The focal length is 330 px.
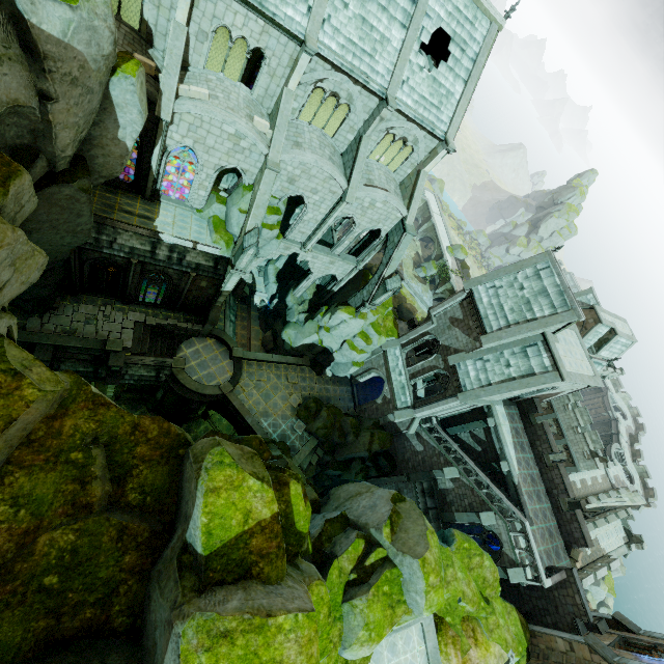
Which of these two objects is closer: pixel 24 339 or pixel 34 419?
pixel 34 419

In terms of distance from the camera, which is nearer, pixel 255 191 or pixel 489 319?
pixel 255 191

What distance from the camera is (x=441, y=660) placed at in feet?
51.9

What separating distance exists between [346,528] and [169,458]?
9883 mm

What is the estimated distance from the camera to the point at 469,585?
18750 mm

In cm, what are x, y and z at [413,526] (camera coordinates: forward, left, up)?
(1591, -390, -932)

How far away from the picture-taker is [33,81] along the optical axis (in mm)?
10281

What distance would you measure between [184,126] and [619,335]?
48.0 meters

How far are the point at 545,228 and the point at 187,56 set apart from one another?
84542mm

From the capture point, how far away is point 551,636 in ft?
65.4

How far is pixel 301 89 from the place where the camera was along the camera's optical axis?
20.4 m

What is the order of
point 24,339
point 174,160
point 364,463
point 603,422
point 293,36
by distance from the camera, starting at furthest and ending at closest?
point 603,422 → point 174,160 → point 364,463 → point 24,339 → point 293,36

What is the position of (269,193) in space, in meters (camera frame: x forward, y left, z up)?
(20.72, 3.92, 8.64)

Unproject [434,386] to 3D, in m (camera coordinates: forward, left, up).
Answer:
(33.81, -10.41, -5.55)

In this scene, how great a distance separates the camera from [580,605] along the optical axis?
67.7 ft

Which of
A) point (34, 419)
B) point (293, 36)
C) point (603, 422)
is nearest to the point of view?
point (34, 419)

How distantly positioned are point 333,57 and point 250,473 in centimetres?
2183

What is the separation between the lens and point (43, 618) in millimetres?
7500

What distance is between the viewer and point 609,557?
33.4 meters

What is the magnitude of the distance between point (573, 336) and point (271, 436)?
26.1 m

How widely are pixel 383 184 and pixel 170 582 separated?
82.6ft

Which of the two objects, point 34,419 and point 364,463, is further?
point 364,463

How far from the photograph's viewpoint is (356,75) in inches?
776
